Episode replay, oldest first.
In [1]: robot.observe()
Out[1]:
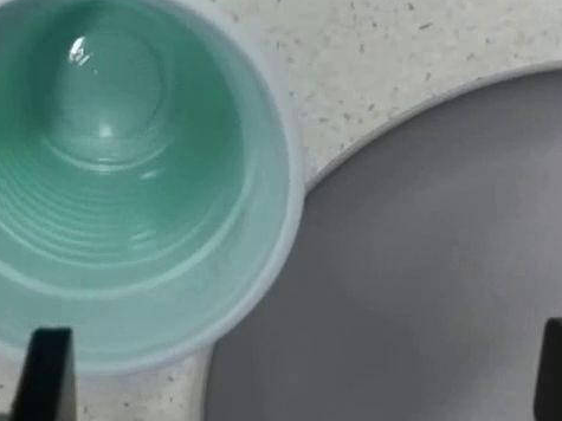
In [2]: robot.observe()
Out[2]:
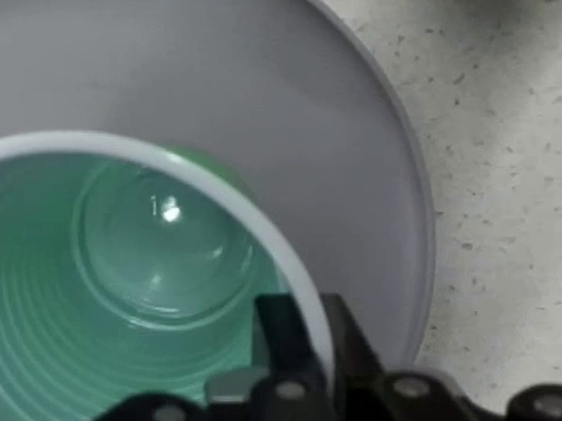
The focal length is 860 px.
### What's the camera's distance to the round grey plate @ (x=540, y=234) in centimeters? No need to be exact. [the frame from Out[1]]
34 cm

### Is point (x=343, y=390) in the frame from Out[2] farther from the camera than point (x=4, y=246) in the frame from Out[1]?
No

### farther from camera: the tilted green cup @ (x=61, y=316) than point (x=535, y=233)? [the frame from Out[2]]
No

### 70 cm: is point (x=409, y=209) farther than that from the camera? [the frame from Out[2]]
No

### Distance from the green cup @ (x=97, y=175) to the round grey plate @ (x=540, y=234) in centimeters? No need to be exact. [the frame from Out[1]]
16 cm

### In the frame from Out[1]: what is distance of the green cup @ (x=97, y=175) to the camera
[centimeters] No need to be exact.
29 cm

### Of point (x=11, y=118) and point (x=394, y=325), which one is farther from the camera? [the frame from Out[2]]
Point (x=394, y=325)

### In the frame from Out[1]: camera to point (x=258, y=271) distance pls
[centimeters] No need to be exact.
20 cm

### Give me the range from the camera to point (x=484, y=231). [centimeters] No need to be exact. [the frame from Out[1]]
33 cm

